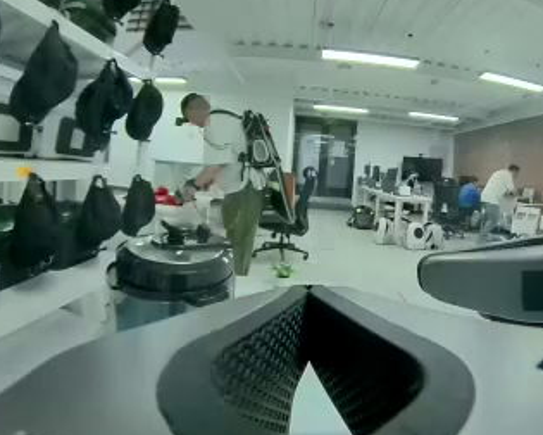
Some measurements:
Compared with the spot at (173, 14), is the spot at (519, 266) farther from the camera? True or false?
false

Depth-wise, the spot at (273, 61) or the spot at (418, 2): which comes first?
It's the spot at (418, 2).

Where along the depth axis is the spot at (259, 16), counting from the camera?
I'd say 8.3 ft.

Say whether the spot at (285, 270) is located less than 7 ft from the camera that shot this. True or false?
true

Straight-line distance, the spot at (490, 18) to the spot at (259, 16)?
That's roughly 8.8 ft.

Please tell me the depth of the spot at (490, 18) as seen from the camera.
5.4 ft or so.

How far is the spot at (519, 266) located from the spot at (273, 61)?
About 13.6 ft apart.

What's the spatial distance between the spot at (285, 270) and the spot at (173, 14)?
Looks like 3.9 ft.

